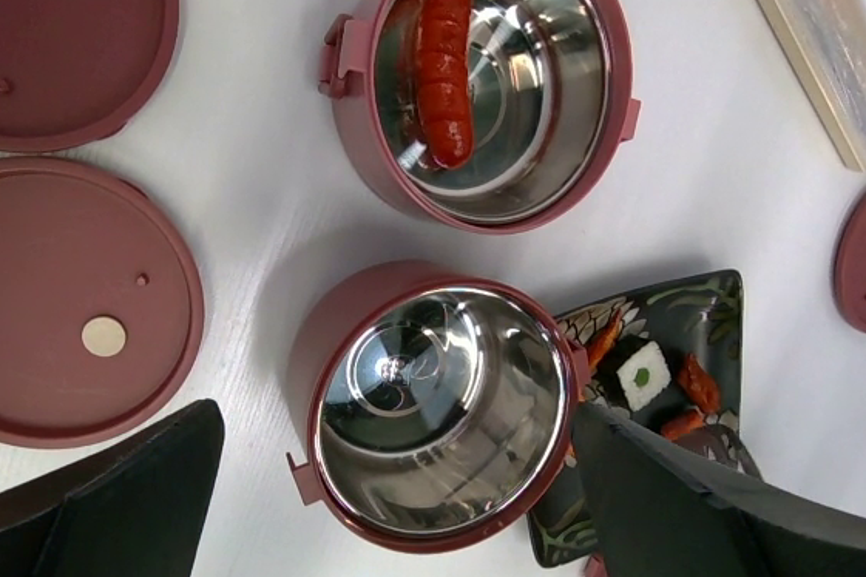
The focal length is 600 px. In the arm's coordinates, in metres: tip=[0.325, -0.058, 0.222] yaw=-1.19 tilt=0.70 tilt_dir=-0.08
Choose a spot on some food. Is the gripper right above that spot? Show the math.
Food: pixel (445, 14)
Going straight down, the gripper lands at: (274, 284)
Error right in the image: about 0.088 m
Error up in the image: about 0.142 m
Image right, in the arm's axes = (cos(yaw), sin(yaw)) = (cos(-1.19), sin(-1.19)) = (0.372, -0.928)
Image up, in the arm's axes = (-sin(yaw), cos(yaw)) = (0.928, 0.372)
Move = error right * image right + error up * image up = 0.088 * (0.372, -0.928) + 0.142 * (0.928, 0.372) = (0.165, -0.029) m
New position = tip + move = (0.325, -0.058) + (0.165, -0.029) = (0.490, -0.087) m
Distance to move = sqrt(0.165^2 + (-0.029)^2) = 0.168 m
Lined up (within 0.02 m)? 0.168 >= 0.02, so no
